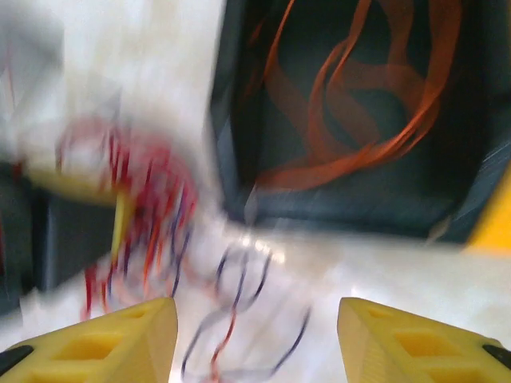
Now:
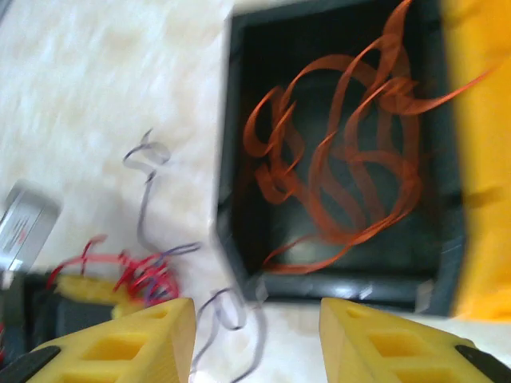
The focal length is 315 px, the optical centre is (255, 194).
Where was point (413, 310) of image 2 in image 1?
[425, 239]
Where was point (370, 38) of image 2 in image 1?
out of view
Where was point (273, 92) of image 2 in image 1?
out of view
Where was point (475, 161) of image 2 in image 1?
out of view
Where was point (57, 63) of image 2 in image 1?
out of view
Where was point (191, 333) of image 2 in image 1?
on the gripper
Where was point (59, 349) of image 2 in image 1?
on the gripper
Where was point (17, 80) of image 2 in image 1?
out of view
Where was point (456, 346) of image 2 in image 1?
on the gripper
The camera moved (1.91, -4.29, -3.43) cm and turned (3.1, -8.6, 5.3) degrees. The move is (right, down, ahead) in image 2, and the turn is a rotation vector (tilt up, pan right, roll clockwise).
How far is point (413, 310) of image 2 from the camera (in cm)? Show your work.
Match in image 1: (425, 239)
Lens distortion: small
Corrected for the turn = (425, 239) rotated by (-3.1, 8.6, -5.3) degrees = (499, 242)
Shift in x = 499 - 413 = 86 px
Pixels from centre = 499 - 255 = 244 px
Depth = (focal length × move right - pixels from centre × move ahead) / shift = (315 × 1.91 - 244 × (-3.43)) / 86 = (601.65 - (-836.92)) / 86 = 1438.57 / 86 = 16.7 cm
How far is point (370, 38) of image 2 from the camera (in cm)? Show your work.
Match in image 1: out of view, so can't triangulate
Estimated depth ≈ 19.8 cm
